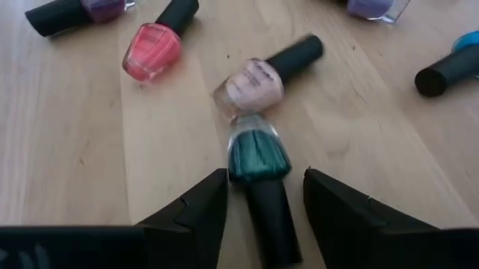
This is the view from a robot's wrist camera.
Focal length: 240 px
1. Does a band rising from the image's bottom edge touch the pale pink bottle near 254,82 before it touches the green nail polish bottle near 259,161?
No.
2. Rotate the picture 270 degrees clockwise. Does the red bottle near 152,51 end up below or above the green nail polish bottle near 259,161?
Below.
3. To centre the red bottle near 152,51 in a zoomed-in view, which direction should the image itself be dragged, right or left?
Right.
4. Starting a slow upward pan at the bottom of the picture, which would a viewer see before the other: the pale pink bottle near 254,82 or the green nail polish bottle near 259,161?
The green nail polish bottle.
